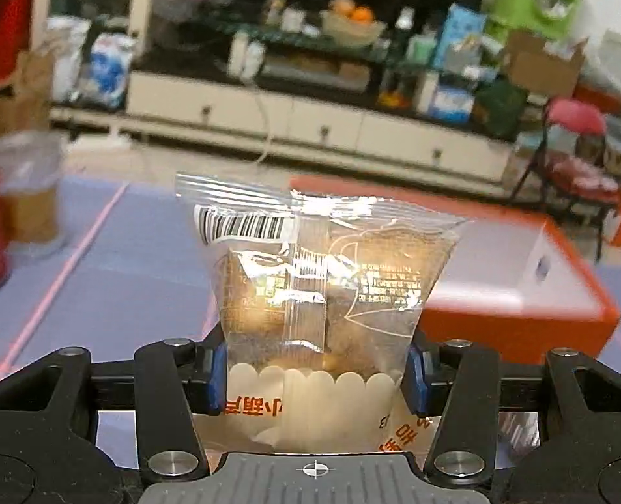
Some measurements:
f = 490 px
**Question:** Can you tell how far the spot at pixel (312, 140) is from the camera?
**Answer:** It's 163.3cm away.

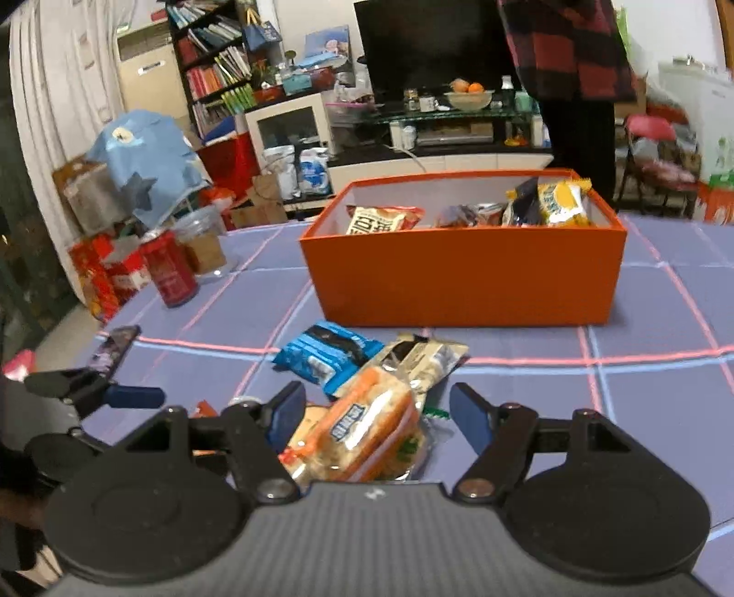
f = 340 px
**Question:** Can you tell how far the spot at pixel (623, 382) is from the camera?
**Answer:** It's 22.8cm away.

